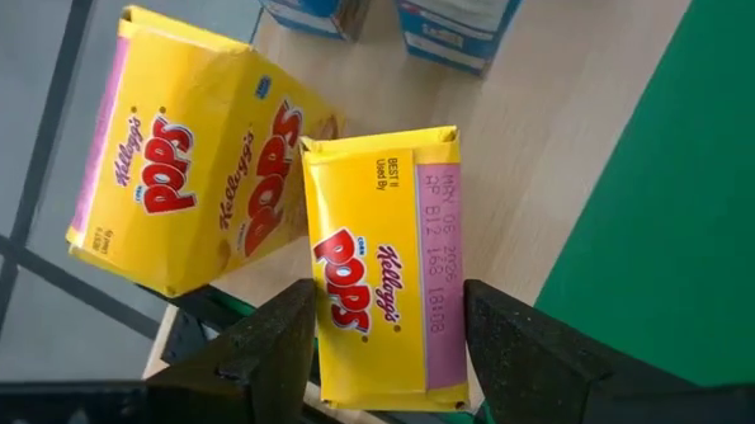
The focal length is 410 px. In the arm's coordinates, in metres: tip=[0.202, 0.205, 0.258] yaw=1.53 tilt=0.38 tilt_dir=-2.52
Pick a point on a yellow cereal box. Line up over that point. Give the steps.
Yellow cereal box: pixel (189, 207)
Spot straight below the gripper: (390, 296)
Gap right in the picture ≈ -0.053 m
Gap up in the picture ≈ 0.024 m
Picture right, in the arm's axes = (cos(yaw), sin(yaw)) = (cos(1.53), sin(1.53)) = (0.041, 0.999)
Picture up, in the arm's axes = (-sin(yaw), cos(yaw)) = (-0.999, 0.041)
Move = gap right × picture right + gap up × picture up = -0.053 × (0.041, 0.999) + 0.024 × (-0.999, 0.041) = (-0.026, -0.052) m
Goal = tip + move = (0.202, 0.205) + (-0.026, -0.052) = (0.176, 0.153) m
Length of the move = √((-0.026)² + (-0.052)²) = 0.058 m
Lined up already (within 0.02 m)? 0.058 ≥ 0.02, so no
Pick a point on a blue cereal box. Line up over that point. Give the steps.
Blue cereal box: pixel (454, 23)
Spot straight below the gripper: (390, 296)
Gap right in the picture ≈ 0.015 m
Gap up in the picture ≈ 0.087 m
Picture right, in the arm's axes = (cos(yaw), sin(yaw)) = (cos(1.53), sin(1.53)) = (0.041, 0.999)
Picture up, in the arm's axes = (-sin(yaw), cos(yaw)) = (-0.999, 0.041)
Move = gap right × picture right + gap up × picture up = 0.015 × (0.041, 0.999) + 0.087 × (-0.999, 0.041) = (-0.086, 0.019) m
Goal = tip + move = (0.202, 0.205) + (-0.086, 0.019) = (0.116, 0.224) m
Length of the move = √((-0.086)² + 0.019²) = 0.088 m
Lined up already (within 0.02 m)? 0.088 ≥ 0.02, so no
